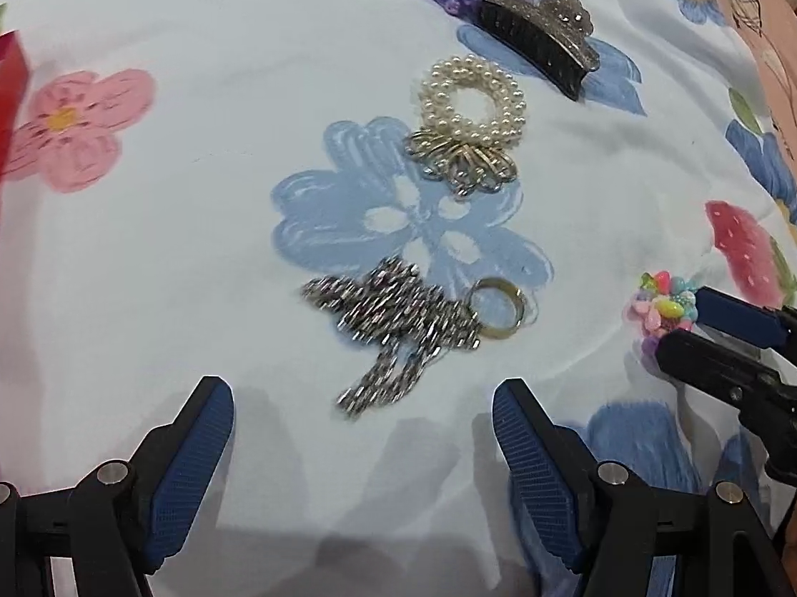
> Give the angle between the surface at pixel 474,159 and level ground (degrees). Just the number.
6
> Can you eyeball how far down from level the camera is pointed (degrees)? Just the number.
62
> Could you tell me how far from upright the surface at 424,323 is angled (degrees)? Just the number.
89
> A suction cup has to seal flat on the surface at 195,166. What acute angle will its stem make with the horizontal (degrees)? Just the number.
90
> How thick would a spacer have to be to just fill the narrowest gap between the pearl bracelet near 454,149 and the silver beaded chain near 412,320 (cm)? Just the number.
4.4
